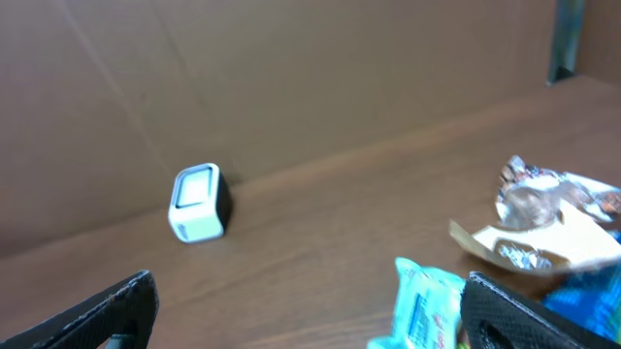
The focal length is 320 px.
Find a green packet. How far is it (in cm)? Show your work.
Pixel: (428, 319)
Edge pixels: (395, 306), (459, 327)
Span in pixels = √((459 - 395)² + (327 - 306)²) = 67 px
Actual span ≈ 6.1 cm
Depth = focal length × actual span / span in pixels = 320 × 6.1 / 67 = 29.1 cm
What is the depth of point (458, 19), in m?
0.56
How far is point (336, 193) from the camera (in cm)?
55.7
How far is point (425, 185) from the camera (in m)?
0.50
